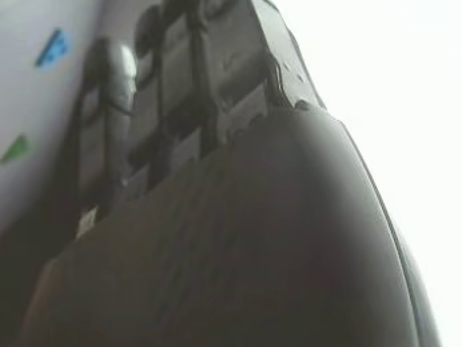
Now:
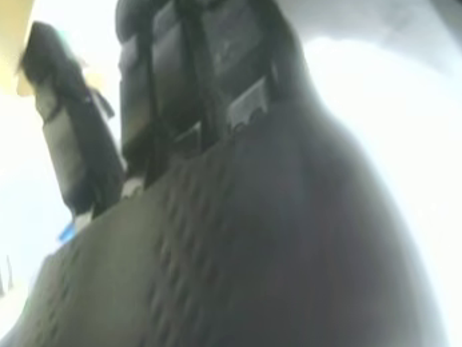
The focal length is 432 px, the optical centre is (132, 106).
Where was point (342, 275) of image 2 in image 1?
on the gripper
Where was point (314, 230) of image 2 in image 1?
on the gripper
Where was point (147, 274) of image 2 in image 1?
moved
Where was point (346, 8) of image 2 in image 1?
out of view
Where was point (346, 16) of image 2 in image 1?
out of view
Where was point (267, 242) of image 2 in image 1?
on the gripper
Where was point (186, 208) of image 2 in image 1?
on the gripper
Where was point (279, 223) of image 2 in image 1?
on the gripper
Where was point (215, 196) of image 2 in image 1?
on the gripper
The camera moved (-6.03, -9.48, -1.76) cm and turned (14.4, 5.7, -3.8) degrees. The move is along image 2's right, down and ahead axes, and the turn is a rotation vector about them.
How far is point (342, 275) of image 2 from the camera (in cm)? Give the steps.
Same point in image 1: it moves with the camera, so can't triangulate
Estimated depth ~ 5.4 cm
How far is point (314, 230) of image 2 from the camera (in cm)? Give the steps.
Same point in image 1: it moves with the camera, so can't triangulate
Estimated depth ~ 5.8 cm
